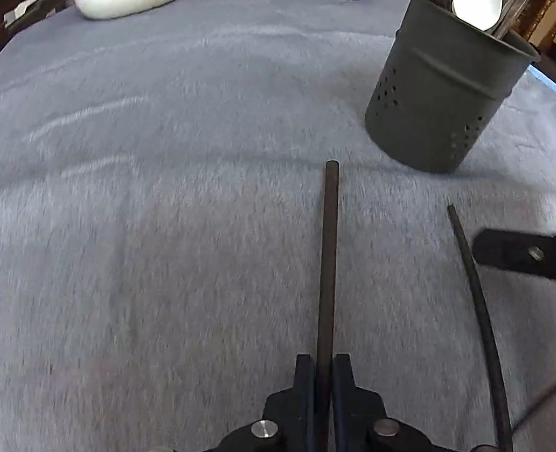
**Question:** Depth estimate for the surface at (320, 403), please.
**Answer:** 10.9 centimetres

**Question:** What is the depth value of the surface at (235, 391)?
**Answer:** 11.3 centimetres

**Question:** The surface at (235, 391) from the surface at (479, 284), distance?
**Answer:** 13.3 centimetres

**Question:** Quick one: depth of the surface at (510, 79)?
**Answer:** 13.1 centimetres

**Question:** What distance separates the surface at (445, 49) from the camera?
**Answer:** 12.9 centimetres

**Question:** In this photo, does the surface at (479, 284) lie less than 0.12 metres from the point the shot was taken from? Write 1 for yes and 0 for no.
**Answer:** 0

